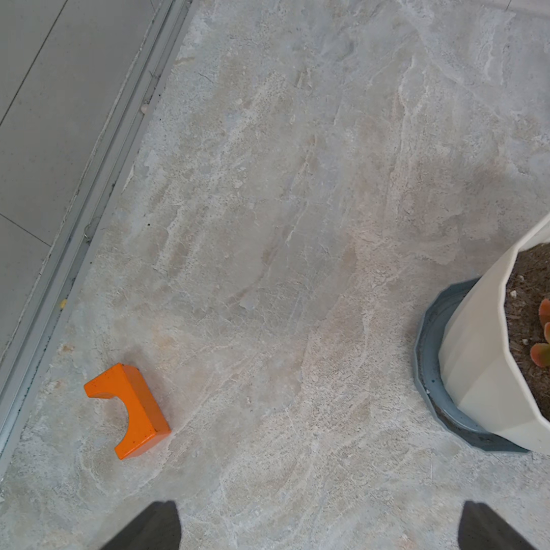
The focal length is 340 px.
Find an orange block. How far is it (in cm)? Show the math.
Pixel: (121, 383)
Opposite edges: (105, 370), (147, 449)
Size in the image = sqrt((147 - 105)**2 + (449 - 370)**2) = 89 px
Physical size ~ 6.5 cm
Distance = focal length * physical size / size in the image = 340 * 6.5 / 89 = 24.8 cm
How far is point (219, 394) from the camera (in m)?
0.280
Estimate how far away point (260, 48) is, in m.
0.363
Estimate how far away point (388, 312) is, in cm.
30.3
